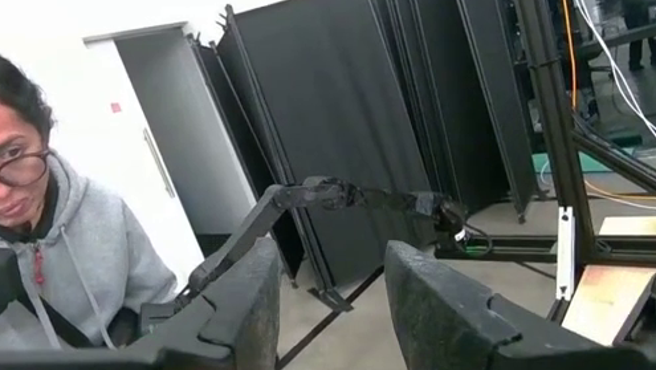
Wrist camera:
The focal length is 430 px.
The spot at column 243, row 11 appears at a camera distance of 2.39 m.
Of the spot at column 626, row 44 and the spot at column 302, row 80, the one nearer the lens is the spot at column 302, row 80.
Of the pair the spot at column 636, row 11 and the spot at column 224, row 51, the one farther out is the spot at column 636, row 11.
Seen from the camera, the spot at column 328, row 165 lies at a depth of 2.66 m.
